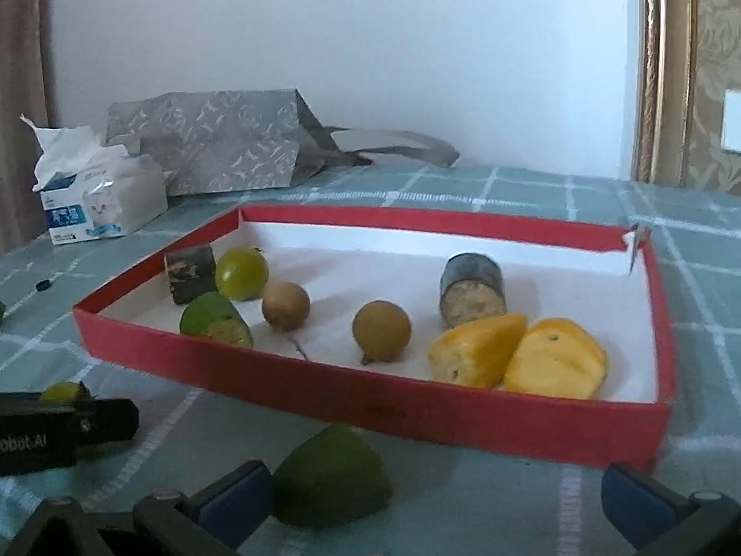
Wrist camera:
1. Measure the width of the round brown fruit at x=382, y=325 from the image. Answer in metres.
0.029
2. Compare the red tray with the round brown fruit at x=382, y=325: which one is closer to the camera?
red tray
